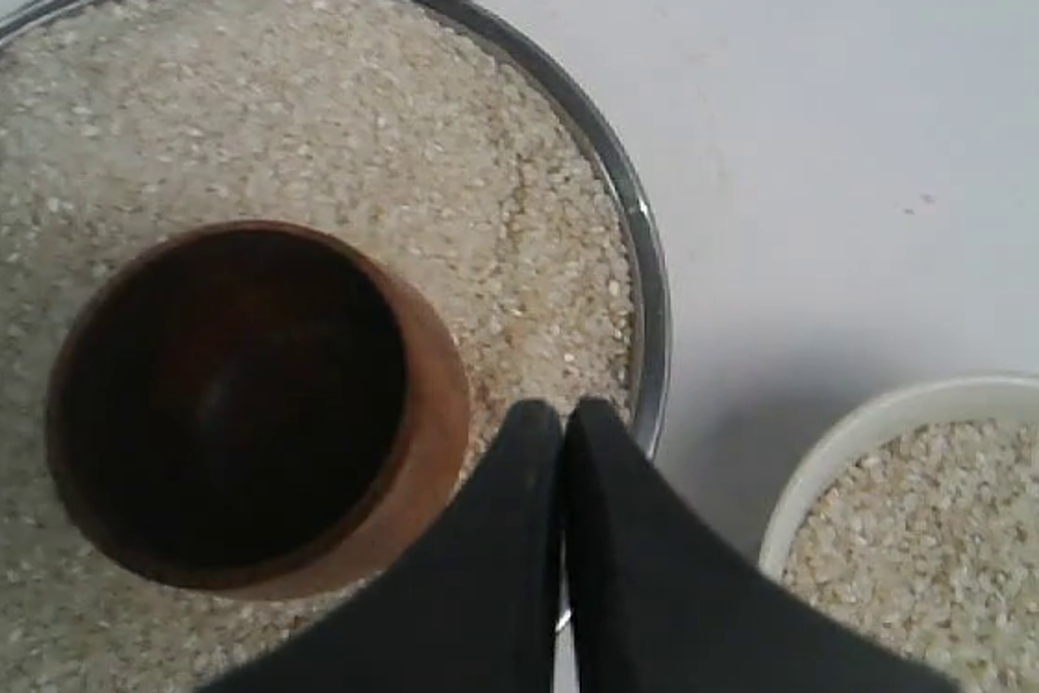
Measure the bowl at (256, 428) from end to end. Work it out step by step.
True size ≈ 9.1 cm
Endpoints: (47, 409), (467, 409)
Apparent size = 467 - 47 = 420 px
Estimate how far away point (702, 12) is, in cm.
32.0
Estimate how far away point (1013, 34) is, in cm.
32.4
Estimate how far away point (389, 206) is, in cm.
25.8
